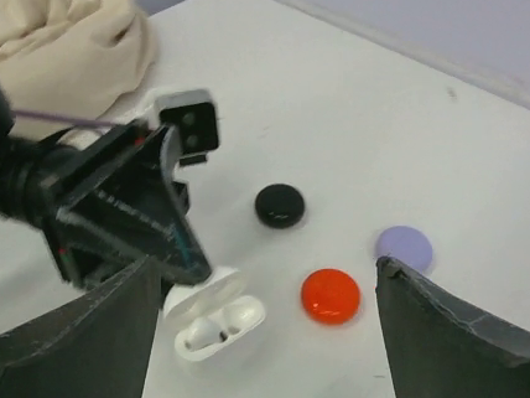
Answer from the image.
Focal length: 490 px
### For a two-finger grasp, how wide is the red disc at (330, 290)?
roughly 0.047 m

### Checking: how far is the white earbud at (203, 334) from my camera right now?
roughly 0.228 m

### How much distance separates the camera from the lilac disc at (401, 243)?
roughly 0.423 m

